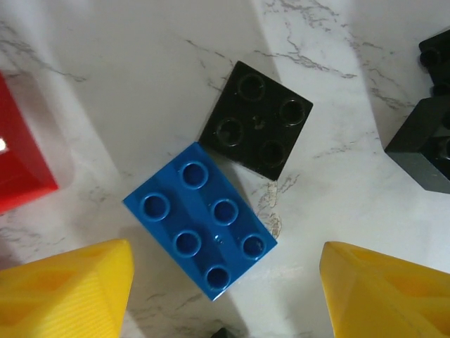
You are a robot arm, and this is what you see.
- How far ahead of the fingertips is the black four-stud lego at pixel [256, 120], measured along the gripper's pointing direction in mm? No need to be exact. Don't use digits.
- Twenty-two millimetres.
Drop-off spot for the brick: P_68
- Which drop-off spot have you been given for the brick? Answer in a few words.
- P_68
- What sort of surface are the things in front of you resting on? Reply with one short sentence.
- They are on a pale, marble-look surface with grey veins.
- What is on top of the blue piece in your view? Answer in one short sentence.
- It has six round, hollow studs in two rows of three.
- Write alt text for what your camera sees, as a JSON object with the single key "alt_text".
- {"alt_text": "Blue and black toy bricks lie between two yellow gripper fingers, with a red object at the left edge."}
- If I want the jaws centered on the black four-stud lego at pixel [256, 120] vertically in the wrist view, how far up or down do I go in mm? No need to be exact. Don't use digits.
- Up forty millimetres.
